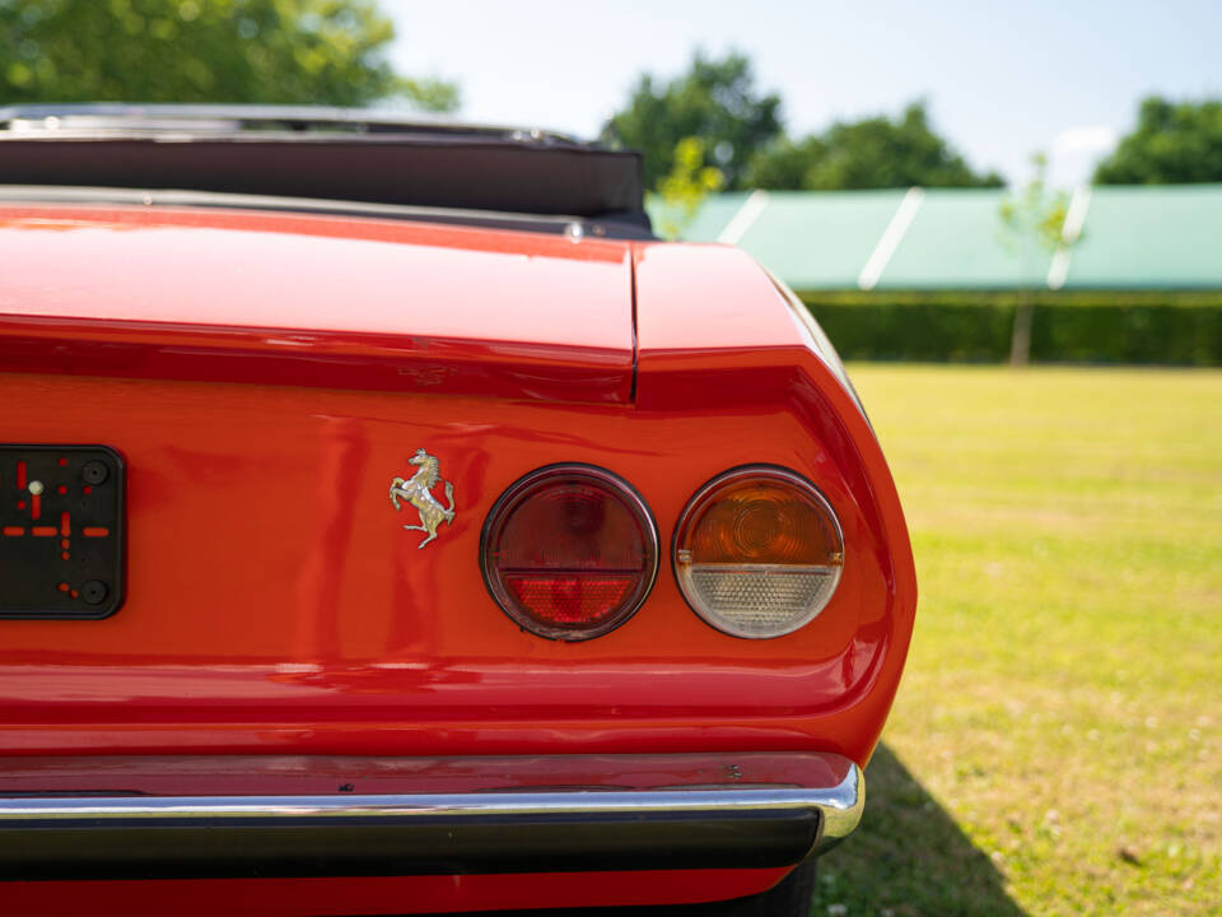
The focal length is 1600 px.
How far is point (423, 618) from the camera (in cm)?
103.9
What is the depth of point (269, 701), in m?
1.03
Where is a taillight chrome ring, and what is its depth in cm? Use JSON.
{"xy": [569, 552], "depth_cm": 104.0}
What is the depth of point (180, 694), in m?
1.02
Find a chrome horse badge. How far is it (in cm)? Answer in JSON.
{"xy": [424, 496], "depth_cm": 103.4}
